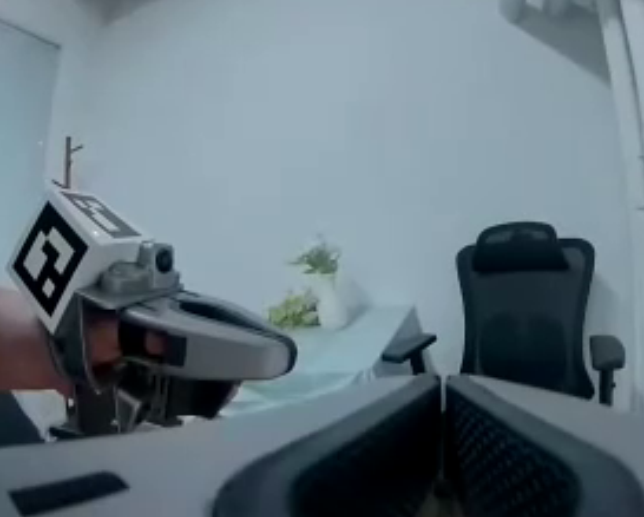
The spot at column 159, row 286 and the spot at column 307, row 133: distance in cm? 149.4
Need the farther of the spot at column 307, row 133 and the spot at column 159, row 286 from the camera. spot at column 307, row 133
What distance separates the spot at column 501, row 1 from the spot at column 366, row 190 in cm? 102.6
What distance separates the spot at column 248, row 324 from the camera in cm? 26.4
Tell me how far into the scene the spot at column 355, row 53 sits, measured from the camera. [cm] 151.7
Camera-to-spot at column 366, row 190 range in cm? 153.2
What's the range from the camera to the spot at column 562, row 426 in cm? 6.1
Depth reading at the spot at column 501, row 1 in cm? 113.0
